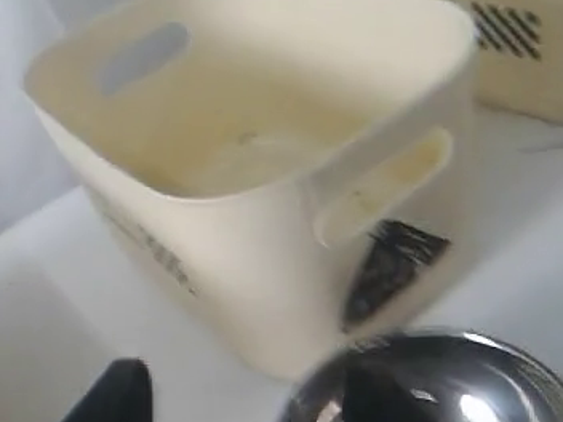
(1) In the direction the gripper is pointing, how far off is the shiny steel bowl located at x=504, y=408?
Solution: roughly 16.0 cm
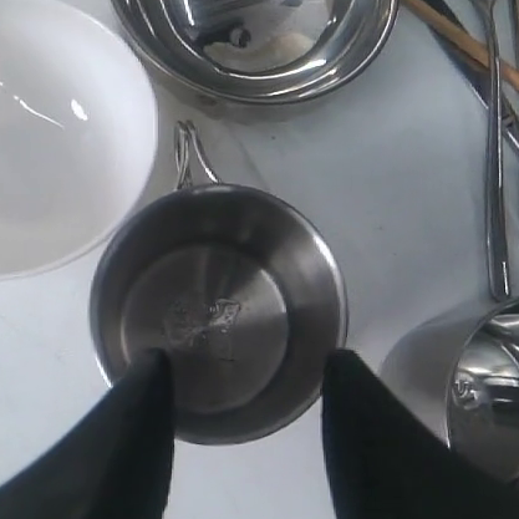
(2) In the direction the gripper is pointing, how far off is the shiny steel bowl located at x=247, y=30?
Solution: roughly 17.2 cm
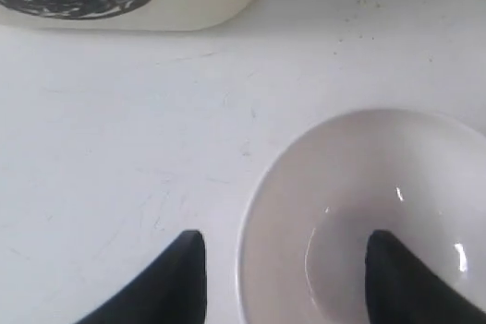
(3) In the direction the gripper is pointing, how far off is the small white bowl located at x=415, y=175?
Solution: roughly 7.8 cm
